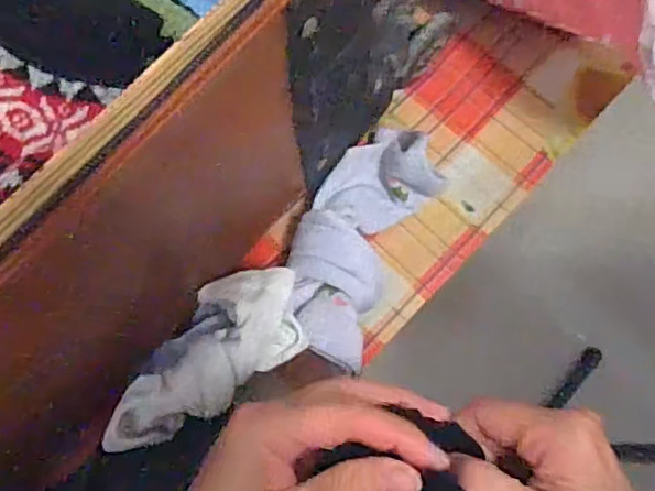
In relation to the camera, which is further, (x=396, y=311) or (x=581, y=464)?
(x=396, y=311)

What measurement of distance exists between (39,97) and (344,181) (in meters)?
0.187

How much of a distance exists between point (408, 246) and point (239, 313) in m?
0.147

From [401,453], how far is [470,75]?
0.987ft

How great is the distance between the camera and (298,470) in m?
0.258

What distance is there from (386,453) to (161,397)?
0.127 metres

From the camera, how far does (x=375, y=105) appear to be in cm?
41.4

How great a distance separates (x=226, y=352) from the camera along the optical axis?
0.342m

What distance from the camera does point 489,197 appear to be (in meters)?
0.444

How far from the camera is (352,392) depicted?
0.293m

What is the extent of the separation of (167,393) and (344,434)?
110 millimetres

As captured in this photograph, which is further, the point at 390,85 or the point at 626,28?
the point at 390,85

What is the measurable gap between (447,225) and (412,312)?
0.211 feet

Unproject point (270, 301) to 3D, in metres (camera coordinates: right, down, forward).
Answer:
(-0.030, 0.029, 0.342)

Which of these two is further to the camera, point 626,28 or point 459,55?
point 459,55

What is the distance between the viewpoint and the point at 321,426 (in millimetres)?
261

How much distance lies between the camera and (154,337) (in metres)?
0.356

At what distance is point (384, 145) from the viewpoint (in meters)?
0.418

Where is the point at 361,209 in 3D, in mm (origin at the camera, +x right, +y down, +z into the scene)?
(21, -22, 411)

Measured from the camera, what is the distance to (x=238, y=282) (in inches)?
13.98

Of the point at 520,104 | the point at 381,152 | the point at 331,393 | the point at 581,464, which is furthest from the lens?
the point at 520,104

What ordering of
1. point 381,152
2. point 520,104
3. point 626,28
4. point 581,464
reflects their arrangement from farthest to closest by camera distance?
point 520,104 → point 381,152 → point 626,28 → point 581,464

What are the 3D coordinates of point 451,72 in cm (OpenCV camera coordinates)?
(8.8, -12.3, 46.9)
